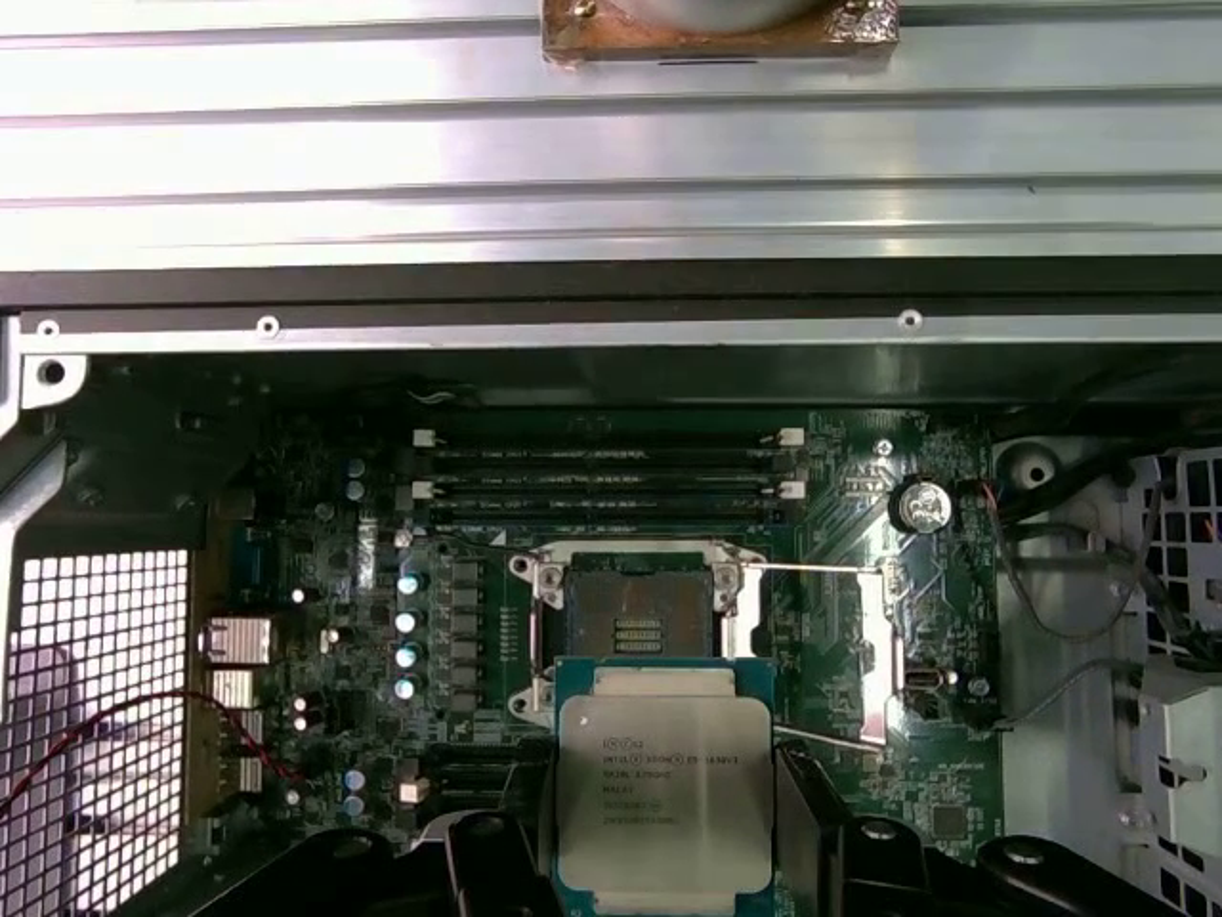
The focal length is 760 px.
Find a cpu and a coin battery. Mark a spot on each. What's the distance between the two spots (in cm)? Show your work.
Cpu: at (663, 805), depth ≈ 14.5 cm
Coin battery: at (927, 505), depth ≈ 29.6 cm
Gap in the image plane ≈ 12.5 cm
Depth gap = 29.6 - 14.5 = 15.1 cm
Straight-line distance = √(gap in the image plane² + depth gap²) = √(12.5² + 15.1²) = 19.6 cm
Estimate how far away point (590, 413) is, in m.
0.308
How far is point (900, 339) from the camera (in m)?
0.158
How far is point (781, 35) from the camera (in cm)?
33.3
